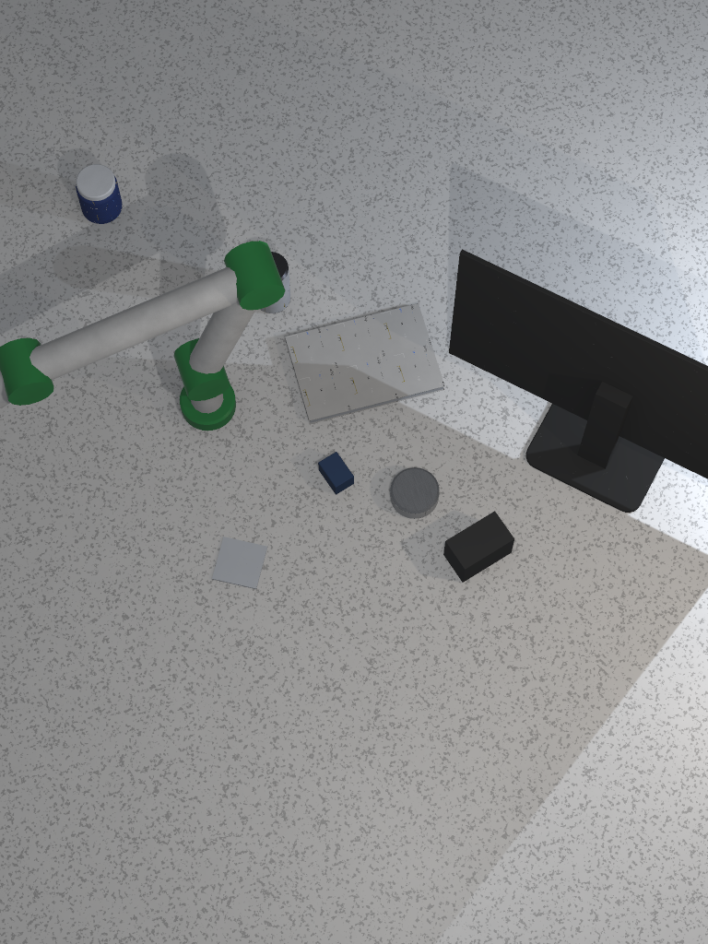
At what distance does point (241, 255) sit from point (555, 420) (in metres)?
0.71

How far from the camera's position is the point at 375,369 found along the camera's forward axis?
10.940 feet

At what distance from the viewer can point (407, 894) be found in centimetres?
301.8

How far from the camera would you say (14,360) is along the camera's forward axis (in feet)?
9.68

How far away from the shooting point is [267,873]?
3031 mm

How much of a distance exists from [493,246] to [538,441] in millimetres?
396

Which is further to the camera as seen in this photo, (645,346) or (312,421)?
(312,421)

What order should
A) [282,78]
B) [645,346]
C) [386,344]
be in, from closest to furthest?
[645,346]
[386,344]
[282,78]

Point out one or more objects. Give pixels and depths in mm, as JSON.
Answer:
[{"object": "jar", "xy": [99, 194], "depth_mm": 3368}, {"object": "monitor", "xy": [584, 383], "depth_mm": 3084}]

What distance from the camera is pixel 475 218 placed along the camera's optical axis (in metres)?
3.46

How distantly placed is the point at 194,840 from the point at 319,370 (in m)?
0.85

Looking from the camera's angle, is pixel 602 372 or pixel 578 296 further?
pixel 578 296

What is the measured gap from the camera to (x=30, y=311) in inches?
133.66

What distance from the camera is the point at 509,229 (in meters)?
3.45

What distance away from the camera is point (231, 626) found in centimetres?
318.0

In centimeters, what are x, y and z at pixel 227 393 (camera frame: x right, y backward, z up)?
(-22.3, -329.8, 13.9)

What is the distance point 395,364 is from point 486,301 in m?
0.37

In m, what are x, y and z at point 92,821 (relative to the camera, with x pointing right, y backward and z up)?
(-0.428, -3.061, -0.572)
